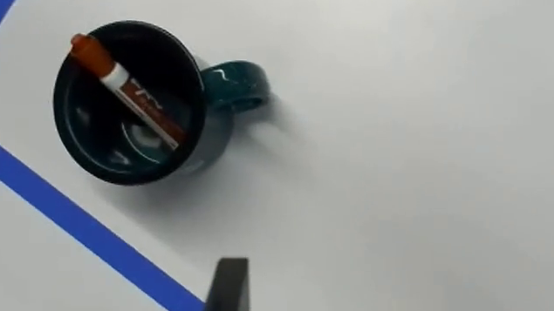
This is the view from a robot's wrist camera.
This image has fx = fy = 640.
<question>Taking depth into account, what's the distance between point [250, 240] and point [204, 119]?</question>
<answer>12.8 centimeters</answer>
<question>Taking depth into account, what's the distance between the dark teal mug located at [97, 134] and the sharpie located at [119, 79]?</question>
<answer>5.3 centimeters</answer>
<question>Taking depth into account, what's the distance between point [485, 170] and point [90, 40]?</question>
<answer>28.5 centimeters</answer>
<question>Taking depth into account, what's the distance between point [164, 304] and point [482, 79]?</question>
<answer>29.8 centimeters</answer>
